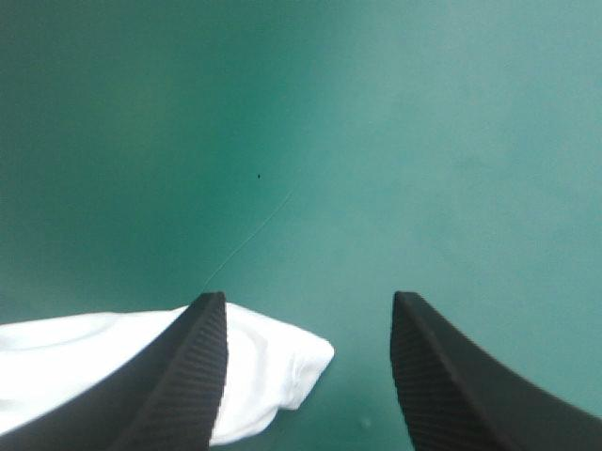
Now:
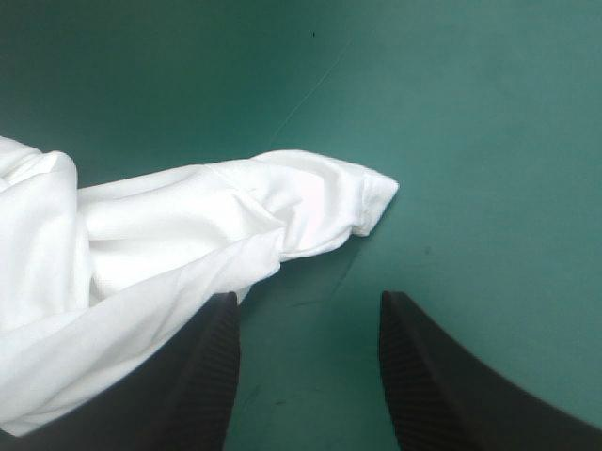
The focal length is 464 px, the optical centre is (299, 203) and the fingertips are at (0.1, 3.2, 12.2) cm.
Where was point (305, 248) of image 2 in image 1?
[223, 433]
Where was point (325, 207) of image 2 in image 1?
[253, 380]
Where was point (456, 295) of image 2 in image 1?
out of view
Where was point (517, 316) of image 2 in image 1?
out of view
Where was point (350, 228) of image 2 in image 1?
[276, 408]
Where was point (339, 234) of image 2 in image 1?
[263, 416]
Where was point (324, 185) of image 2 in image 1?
[255, 352]
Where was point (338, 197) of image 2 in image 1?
[266, 372]
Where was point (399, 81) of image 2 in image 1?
[341, 233]
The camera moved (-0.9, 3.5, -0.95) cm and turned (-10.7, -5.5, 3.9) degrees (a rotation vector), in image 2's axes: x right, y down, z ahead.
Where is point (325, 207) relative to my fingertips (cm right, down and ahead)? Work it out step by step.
Match in image 1: (253, 380)
Lens distortion: small
Without the rotation = (253, 380) rotated by (10.7, 5.5, -3.9) degrees = (308, 287)
Disparity in y = 287 - 207 = 80 px
Pixels from centre = 287 - 203 = 84 px
Depth = (focal length * move down - pixels from centre * move ahead) / disparity = (464 * 3.5 - 84 * (-0.95)) / 80 = (1624 - (-79.8)) / 80 = 1703.8 / 80 = 21.3 cm
Right of the camera = (x - centre x) * depth / focal length = (325 - 299) * 21.3 / 464 = 1.2 cm
Down from the camera = (y - centre y) * depth / focal length = (207 - 203) * 21.3 / 464 = 0.2 cm
From the fingertips = (right, down, depth) - fingertips = (1.2, 0.2, 21.3) - (0.1, 3.2, 12.2) = (1.1, -3.0, 9.1) cm
Would closing now pinch that exact spot? no
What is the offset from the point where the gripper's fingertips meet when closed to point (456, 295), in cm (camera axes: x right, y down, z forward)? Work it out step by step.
Match in image 1: out of view, so can't triangulate
Depth by eye ≈ 22.9 cm
Right of the camera = (x - centre x) * depth / focal length = (456 - 299) * 22.9 / 464 = 7.7 cm
Down from the camera = (y - centre y) * depth / focal length = (295 - 203) * 22.9 / 464 = 4.5 cm
From the fingertips = (right, down, depth) - fingertips = (7.7, 4.5, 22.9) - (0.1, 3.2, 12.2) = (7.6, 1.3, 10.7) cm
Would closing now pinch that exact spot? no
